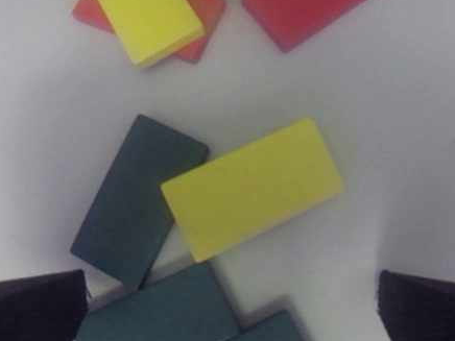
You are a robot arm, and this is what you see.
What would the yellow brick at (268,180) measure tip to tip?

42 mm

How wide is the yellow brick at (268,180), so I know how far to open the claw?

21 mm

